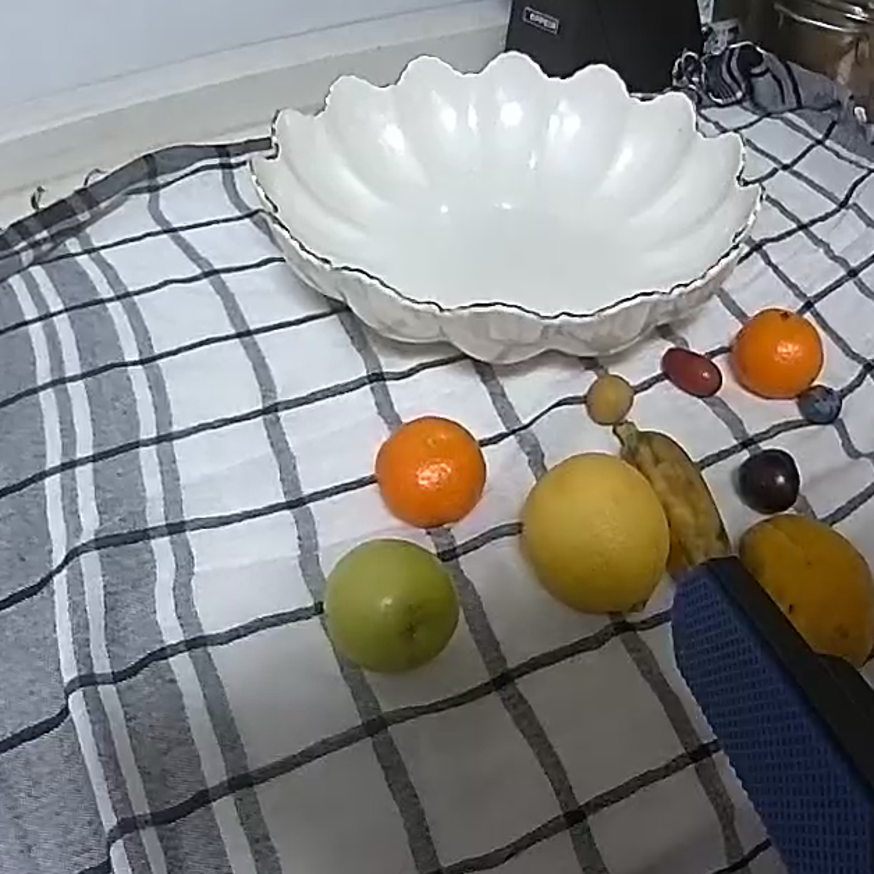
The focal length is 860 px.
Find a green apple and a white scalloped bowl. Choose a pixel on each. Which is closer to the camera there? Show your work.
Green apple: at (386, 601), depth ≈ 28.1 cm
White scalloped bowl: at (510, 212), depth ≈ 53.7 cm
Comparison: 28.1 < 53.7
Closer to the camera: green apple
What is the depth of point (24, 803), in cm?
26.0
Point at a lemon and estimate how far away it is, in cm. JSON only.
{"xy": [594, 526], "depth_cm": 28.9}
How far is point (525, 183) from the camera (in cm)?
55.2
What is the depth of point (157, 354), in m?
0.455
